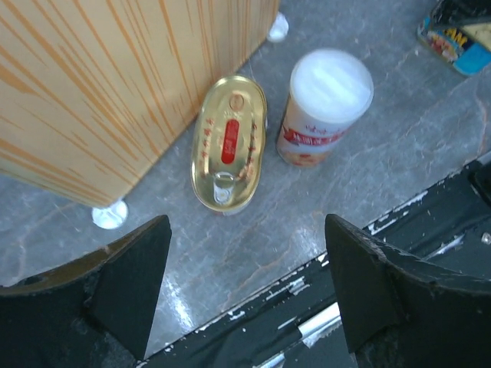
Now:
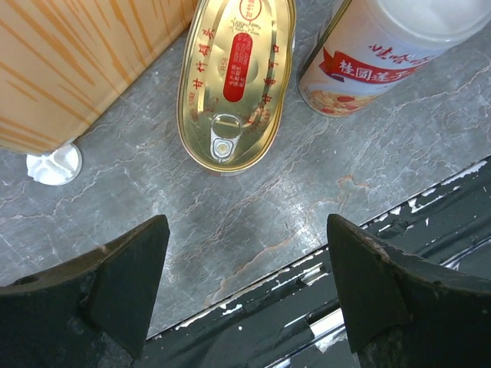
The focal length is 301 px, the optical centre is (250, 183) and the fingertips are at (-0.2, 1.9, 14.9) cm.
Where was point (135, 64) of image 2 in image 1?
[163, 144]
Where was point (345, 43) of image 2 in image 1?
[292, 124]
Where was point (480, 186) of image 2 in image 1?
[425, 210]
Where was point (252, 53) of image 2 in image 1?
[239, 131]
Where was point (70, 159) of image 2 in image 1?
[120, 210]
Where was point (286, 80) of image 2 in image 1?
[263, 146]
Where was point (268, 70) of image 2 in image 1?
[250, 141]
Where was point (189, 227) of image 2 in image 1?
[203, 254]
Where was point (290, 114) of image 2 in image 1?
[272, 168]
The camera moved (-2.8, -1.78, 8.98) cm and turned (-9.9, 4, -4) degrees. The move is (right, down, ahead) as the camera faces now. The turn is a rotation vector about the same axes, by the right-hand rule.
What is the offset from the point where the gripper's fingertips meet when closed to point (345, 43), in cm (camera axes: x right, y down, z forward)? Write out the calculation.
Match in image 1: (292, 124)
Lens distortion: small
Corrected for the turn = (292, 124) rotated by (9.9, -4, 4) degrees = (278, 71)
Parallax in x = 278 - 345 = -67 px
Pixels from centre = 278 - 250 = 28 px
Depth = (focal length * move right - pixels from centre * move ahead) / parallax = (301 * (-2.8) - 28 * 8.98) / (-67) = (-842.8 - 251.44) / (-67) = -1094.24 / (-67) = 16.3 cm
Right of the camera = (x - centre x) * depth / focal length = (345 - 250) * 16.3 / 301 = 5.1 cm
Down from the camera = (y - centre y) * depth / focal length = (43 - 183) * 16.3 / 301 = -7.6 cm
From the fingertips = (right, down, depth) - fingertips = (5.1, -7.6, 16.3) - (-0.2, 1.9, 14.9) = (5.3, -9.5, 1.4) cm
Would closing now pinch that exact spot? no
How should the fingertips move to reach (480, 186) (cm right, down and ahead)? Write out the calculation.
Match in image 1: (425, 210)
Lens distortion: small
Corrected for the turn = (425, 210) rotated by (9.9, -4, 4) degrees = (397, 169)
Parallax in x = 397 - 480 = -83 px
Pixels from centre = 397 - 250 = 147 px
Depth = (focal length * move right - pixels from centre * move ahead) / parallax = (301 * (-2.8) - 147 * 8.98) / (-83) = (-842.8 - 1320.06) / (-83) = -2162.86 / (-83) = 26.1 cm
Right of the camera ≈ 20.4 cm
Down from the camera ≈ 0.3 cm
From the fingertips = (right, down, depth) - fingertips = (20.4, 0.3, 26.1) - (-0.2, 1.9, 14.9) = (20.6, -1.6, 11.2) cm
Would closing now pinch that exact spot? no
